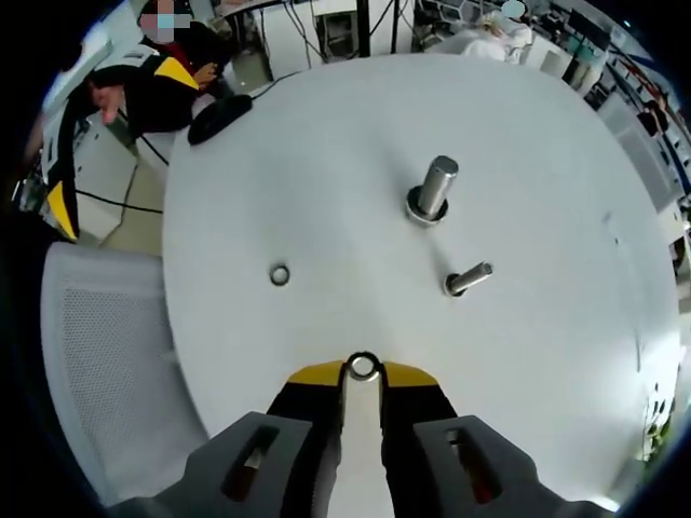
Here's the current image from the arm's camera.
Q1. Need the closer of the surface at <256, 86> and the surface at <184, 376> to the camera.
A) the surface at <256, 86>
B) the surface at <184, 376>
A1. B

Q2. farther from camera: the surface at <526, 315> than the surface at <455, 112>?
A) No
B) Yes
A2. A

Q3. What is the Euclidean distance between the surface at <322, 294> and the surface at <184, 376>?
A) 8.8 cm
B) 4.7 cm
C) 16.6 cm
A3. C

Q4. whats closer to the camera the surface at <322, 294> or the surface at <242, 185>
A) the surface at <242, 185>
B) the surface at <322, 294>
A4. B

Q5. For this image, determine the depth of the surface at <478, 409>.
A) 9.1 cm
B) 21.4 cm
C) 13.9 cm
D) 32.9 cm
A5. C

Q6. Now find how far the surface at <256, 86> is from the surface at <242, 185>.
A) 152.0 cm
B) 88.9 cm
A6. A

